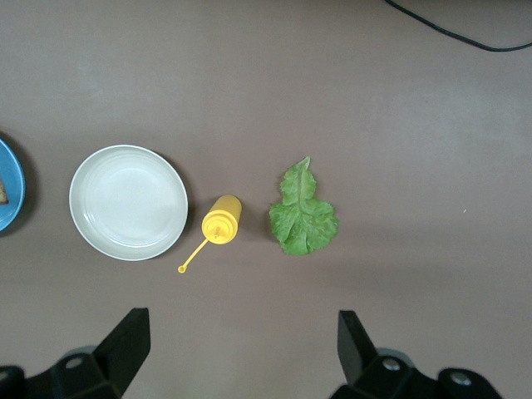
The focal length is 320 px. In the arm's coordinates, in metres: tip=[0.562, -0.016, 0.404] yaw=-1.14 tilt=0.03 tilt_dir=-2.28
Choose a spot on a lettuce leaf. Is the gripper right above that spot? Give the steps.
Lettuce leaf: at (302, 212)
Going straight down, the gripper lands at: (257, 202)
Error right in the picture ~ 0.077 m
Error up in the picture ~ -0.017 m
Picture right, in the arm's axes = (cos(yaw), sin(yaw)) = (cos(-1.14), sin(-1.14)) = (0.418, -0.909)
Picture up, in the arm's axes = (-sin(yaw), cos(yaw)) = (0.909, 0.418)
Move = error right * picture right + error up * picture up = 0.077 * (0.418, -0.909) + (-0.017) * (0.909, 0.418) = (0.017, -0.077) m
Goal = tip + move = (0.562, -0.016) + (0.017, -0.077) = (0.579, -0.093) m
Length of the move = sqrt(0.017**2 + (-0.077)**2) = 0.079 m
Lined up (within 0.02 m)? 0.079 >= 0.02, so no
